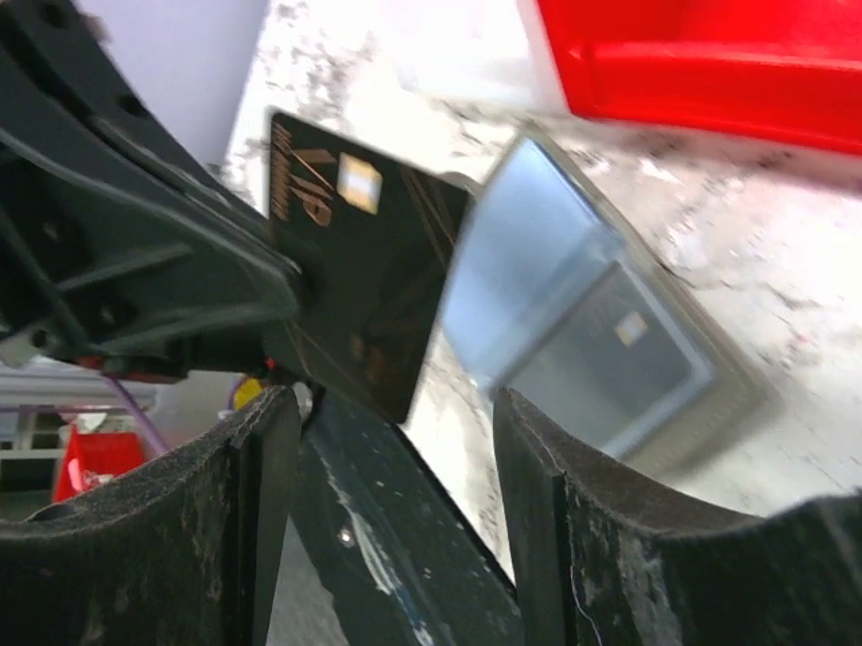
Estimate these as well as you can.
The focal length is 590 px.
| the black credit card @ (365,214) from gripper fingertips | 5 centimeters. |
